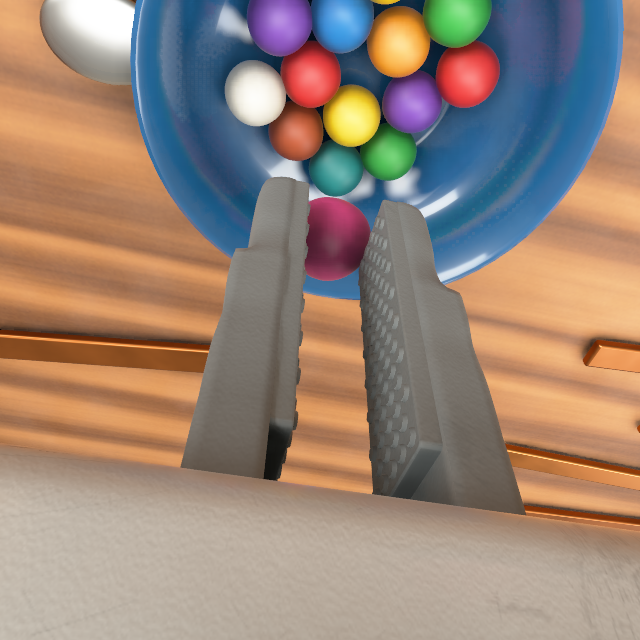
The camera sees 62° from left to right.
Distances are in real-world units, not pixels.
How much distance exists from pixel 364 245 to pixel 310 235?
1.4 centimetres

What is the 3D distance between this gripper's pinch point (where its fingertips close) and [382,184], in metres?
0.09

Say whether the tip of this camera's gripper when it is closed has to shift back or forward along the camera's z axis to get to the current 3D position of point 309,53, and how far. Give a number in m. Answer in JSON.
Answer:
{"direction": "forward", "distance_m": 0.038}

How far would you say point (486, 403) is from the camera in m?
0.08

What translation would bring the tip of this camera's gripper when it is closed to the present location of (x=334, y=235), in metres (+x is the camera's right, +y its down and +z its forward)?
(-0.001, 0.012, -0.014)

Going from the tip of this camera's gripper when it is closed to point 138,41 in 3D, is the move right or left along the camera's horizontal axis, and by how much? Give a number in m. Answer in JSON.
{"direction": "left", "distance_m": 0.057}

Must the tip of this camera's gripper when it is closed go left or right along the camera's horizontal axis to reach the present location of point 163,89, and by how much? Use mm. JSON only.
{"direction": "left", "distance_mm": 55}

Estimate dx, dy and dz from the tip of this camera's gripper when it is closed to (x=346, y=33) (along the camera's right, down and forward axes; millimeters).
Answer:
(5, -61, 30)

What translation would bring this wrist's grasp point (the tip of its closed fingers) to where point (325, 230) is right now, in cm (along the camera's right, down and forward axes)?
(-0.3, 1.1, -1.4)

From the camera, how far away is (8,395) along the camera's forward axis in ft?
1.11

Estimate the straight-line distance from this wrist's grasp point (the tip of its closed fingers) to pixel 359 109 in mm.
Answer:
64

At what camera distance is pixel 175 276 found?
27.4cm

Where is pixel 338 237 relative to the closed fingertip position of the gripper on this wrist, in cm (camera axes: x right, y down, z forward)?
(0.0, 1.3, -1.4)

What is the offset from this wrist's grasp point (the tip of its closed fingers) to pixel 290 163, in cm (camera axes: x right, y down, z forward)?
(-1.6, -3.2, 7.7)

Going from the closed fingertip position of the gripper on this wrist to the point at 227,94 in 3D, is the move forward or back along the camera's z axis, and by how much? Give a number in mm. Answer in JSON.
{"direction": "forward", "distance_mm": 43}

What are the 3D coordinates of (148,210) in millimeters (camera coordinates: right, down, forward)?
(-81, -52, 249)

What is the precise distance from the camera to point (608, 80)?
0.16 metres

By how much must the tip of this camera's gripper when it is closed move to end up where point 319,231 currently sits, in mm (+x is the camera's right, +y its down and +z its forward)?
(-4, 11, -14)

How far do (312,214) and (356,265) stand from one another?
0.68 inches

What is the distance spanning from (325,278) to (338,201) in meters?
0.02
